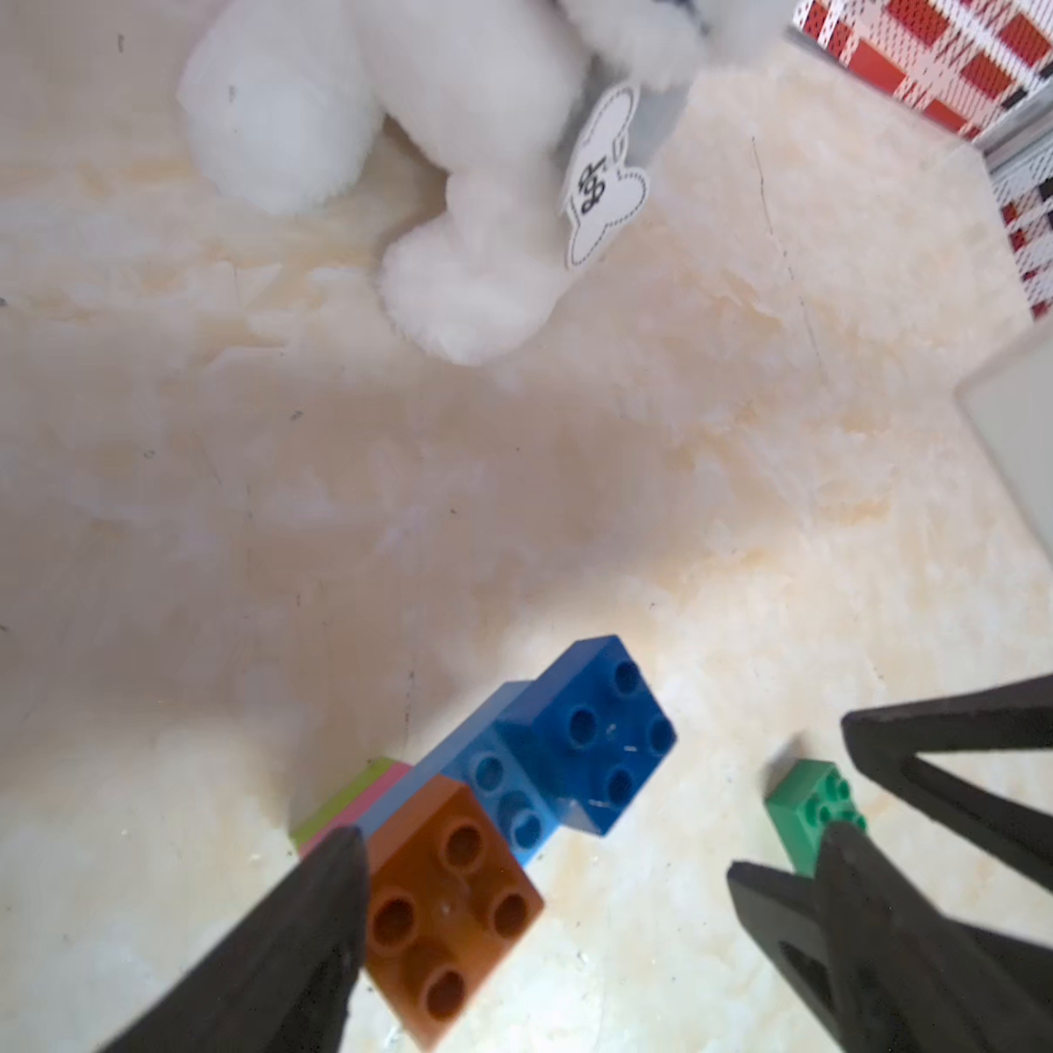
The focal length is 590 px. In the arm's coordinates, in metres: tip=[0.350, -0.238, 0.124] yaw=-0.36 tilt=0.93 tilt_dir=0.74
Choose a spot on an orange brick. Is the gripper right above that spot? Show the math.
Orange brick: at (454, 901)
Going straight down, the gripper lands at: (506, 829)
Offset right in the picture ≈ -0.010 m
Offset up in the picture ≈ -0.011 m
Picture right, in the arm's axes = (cos(yaw), sin(yaw)) = (cos(-0.36), sin(-0.36)) = (0.936, -0.352)
Picture up, in the arm's axes = (-sin(yaw), cos(yaw)) = (0.352, 0.936)
Move = offset right · picture right + offset up · picture up = -0.010 · (0.936, -0.352) + (-0.011) · (0.352, 0.936) = (-0.013, -0.007) m
Target = tip + move = (0.350, -0.238) + (-0.013, -0.007) = (0.337, -0.245) m
Length of the move = √((-0.013)² + (-0.007)²) = 0.015 m
Lined up (within 0.02 m)? 0.015 < 0.02, so yes
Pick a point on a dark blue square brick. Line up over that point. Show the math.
Dark blue square brick: at (590, 733)
Going straight down, the gripper lands at: (506, 829)
Offset right in the picture ≈ 0.018 m
Offset up in the picture ≈ 0.017 m
Picture right, in the arm's axes = (cos(yaw), sin(yaw)) = (cos(-0.36), sin(-0.36)) = (0.936, -0.352)
Picture up, in the arm's axes = (-sin(yaw), cos(yaw)) = (0.352, 0.936)
Move = offset right · picture right + offset up · picture up = 0.018 · (0.936, -0.352) + 0.017 · (0.352, 0.936) = (0.023, 0.010) m
Target = tip + move = (0.350, -0.238) + (0.023, 0.010) = (0.373, -0.228) m
Length of the move = √(0.023² + 0.010²) = 0.025 m
Lined up to begin with (within 0.02 m)? 0.025 ≥ 0.02, so no
